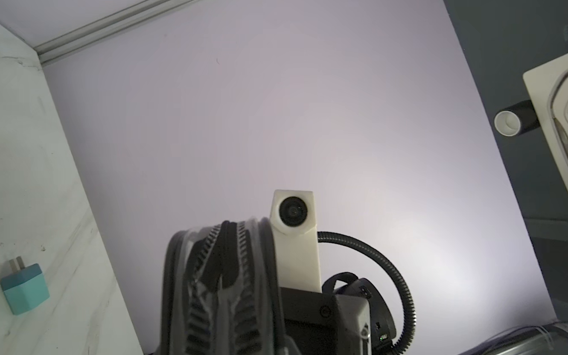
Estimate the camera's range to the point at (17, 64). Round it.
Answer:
0.47 m.
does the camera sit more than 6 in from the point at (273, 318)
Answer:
No.
